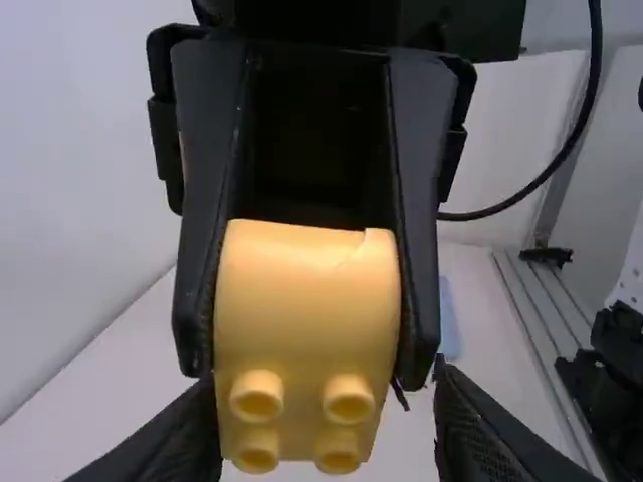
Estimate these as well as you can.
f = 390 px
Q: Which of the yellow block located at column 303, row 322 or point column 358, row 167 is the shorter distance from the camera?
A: The yellow block located at column 303, row 322.
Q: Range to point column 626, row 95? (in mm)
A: About 747 mm.
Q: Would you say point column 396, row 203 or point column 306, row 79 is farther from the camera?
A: Point column 306, row 79.
